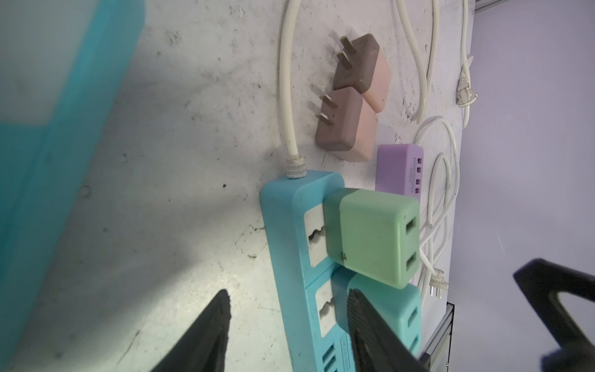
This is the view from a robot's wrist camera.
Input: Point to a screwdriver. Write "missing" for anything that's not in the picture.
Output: missing
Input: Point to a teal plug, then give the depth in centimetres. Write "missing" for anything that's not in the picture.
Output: 399,312, 10.9 cm
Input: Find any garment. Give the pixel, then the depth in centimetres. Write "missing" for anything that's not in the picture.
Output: missing
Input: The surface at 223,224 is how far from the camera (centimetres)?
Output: 12.0 cm
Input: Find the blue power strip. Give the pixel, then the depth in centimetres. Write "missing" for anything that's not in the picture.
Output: 290,241, 12.2 cm
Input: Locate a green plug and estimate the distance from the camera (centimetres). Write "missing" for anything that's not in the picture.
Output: 370,238, 10.7 cm
